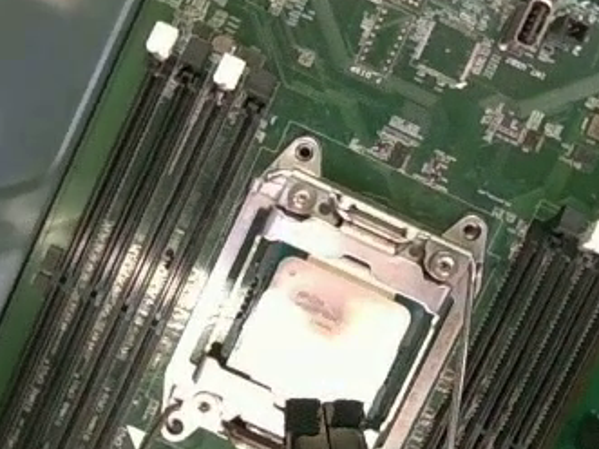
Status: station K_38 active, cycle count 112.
Find the distance between the spot at (326,243) and the camera. Measure in cm. Reply in plain English. -> Roughly 21.2 cm from the viewpoint.
What's the distance between the spot at (473,64) and the point at (341,221), in cm? Reply in plain English. -> Estimated: 6.1 cm.
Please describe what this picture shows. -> The picture shows a green circuit board with a processor seated in a metal-framed socket, long dark memory slots on either side, and black gripper tips at the bottom edge.
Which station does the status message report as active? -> The status message reports station K_38 as active.
What is the depth value of the spot at (225,259), in cm? Reply in plain English. -> Somewhere near 21.8 cm.
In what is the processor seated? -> The processor is seated in a metal-framed socket on the green circuit board.
Can you tell if the point at (341,221) is more than 46 cm away from the camera? -> no
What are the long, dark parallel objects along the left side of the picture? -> Memory slots
